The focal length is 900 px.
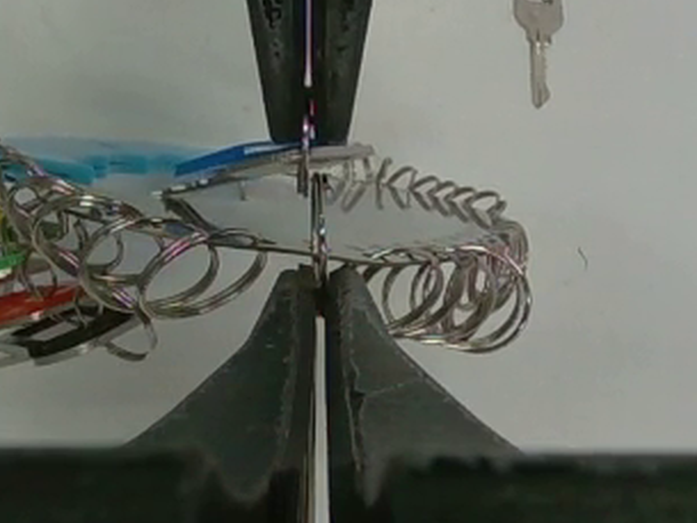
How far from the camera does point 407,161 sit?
1.083ft

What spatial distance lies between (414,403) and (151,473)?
5.9cm

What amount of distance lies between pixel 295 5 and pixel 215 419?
0.190 feet

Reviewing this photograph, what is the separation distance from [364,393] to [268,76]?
54 mm

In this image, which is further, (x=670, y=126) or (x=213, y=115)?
(x=670, y=126)

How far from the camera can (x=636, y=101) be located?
0.392m

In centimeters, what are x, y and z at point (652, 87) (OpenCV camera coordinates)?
(13.7, -7.8, 39.8)

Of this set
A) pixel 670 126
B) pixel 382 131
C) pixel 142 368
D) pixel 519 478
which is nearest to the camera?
pixel 519 478

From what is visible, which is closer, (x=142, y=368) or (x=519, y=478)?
(x=519, y=478)

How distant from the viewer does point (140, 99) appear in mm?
279

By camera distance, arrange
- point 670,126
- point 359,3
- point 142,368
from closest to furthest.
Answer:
point 359,3 < point 142,368 < point 670,126

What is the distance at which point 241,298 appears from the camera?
11.60 inches

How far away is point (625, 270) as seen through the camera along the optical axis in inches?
15.10

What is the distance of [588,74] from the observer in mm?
378

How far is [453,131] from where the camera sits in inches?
13.41

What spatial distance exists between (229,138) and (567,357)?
0.547 ft

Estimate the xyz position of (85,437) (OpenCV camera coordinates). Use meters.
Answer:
(-0.078, 0.052, 0.268)

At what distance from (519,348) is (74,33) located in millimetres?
202

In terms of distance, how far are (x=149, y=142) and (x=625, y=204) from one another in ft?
0.692

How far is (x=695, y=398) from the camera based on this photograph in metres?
0.402

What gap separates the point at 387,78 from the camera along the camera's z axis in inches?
12.86

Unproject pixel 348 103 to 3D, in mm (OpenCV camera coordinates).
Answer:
(0, -24, 133)

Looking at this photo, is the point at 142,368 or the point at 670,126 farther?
the point at 670,126
